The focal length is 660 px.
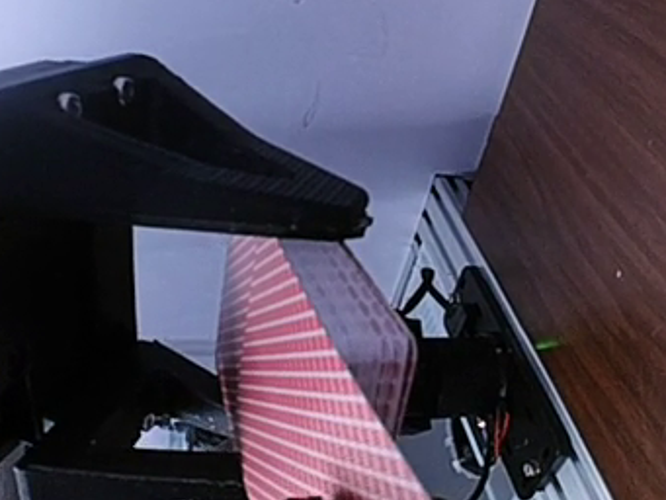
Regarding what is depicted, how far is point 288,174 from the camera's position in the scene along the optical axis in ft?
0.45

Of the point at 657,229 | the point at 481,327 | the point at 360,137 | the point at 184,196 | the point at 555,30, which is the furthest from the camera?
the point at 360,137

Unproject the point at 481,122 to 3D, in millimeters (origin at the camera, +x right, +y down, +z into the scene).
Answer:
(141, -121, 612)

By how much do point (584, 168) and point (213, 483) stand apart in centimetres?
34.6

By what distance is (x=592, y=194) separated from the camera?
1.334 ft

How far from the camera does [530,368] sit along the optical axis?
45.9 centimetres

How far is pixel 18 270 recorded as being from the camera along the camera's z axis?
0.463 feet

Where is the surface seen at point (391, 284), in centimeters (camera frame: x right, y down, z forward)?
(6.5, 3.8, 73.4)

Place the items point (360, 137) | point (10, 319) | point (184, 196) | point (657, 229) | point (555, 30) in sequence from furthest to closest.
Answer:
point (360, 137) → point (555, 30) → point (657, 229) → point (10, 319) → point (184, 196)

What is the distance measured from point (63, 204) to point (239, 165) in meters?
0.04

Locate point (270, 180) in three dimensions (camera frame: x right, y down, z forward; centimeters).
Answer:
(-1.2, -1.3, 12.8)

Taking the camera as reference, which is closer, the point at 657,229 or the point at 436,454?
the point at 657,229

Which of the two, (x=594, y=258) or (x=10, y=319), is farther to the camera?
(x=594, y=258)

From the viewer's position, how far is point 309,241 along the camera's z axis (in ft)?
0.41

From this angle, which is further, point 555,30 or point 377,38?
point 377,38

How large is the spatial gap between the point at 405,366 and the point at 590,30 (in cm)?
38.5

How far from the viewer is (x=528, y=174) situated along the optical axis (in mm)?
484

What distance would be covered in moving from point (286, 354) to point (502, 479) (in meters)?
0.42

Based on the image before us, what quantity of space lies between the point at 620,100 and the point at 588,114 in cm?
3.4

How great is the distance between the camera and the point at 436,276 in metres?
0.63

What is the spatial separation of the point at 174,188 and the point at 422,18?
46.6 cm

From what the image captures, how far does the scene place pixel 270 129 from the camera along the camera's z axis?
58.6 centimetres

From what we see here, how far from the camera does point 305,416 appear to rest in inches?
4.25
